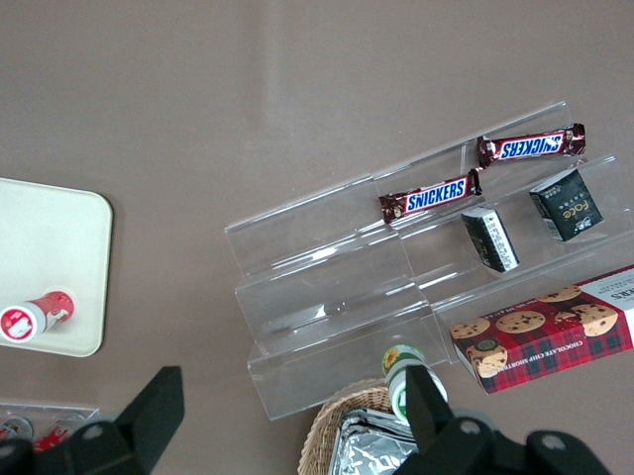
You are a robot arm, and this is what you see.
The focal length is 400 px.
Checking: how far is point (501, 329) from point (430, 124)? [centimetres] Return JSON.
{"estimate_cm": 29.2}
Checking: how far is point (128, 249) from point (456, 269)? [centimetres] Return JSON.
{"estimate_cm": 48.2}
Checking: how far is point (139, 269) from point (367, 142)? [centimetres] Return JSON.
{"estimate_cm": 38.2}
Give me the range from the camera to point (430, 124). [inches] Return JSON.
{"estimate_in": 21.9}
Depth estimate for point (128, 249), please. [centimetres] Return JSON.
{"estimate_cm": 58.0}
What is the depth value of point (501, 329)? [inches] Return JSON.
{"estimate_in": 16.9}
